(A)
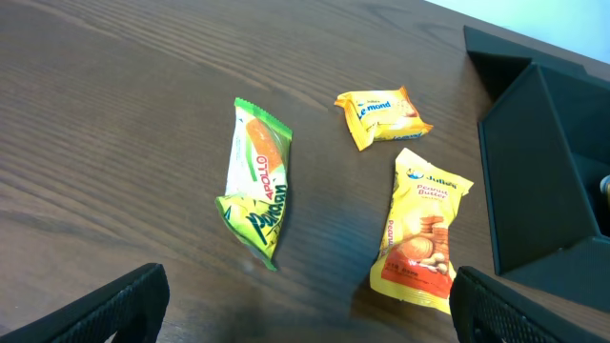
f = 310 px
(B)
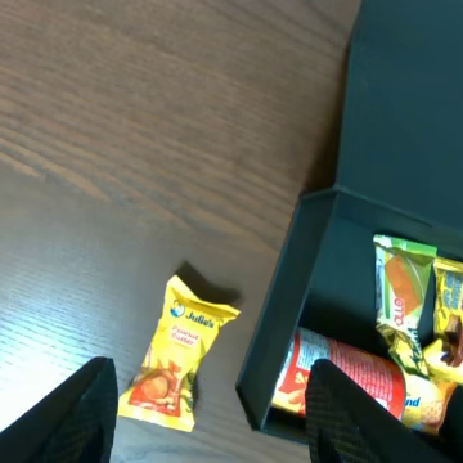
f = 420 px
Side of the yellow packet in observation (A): right.
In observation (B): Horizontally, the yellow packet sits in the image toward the left.
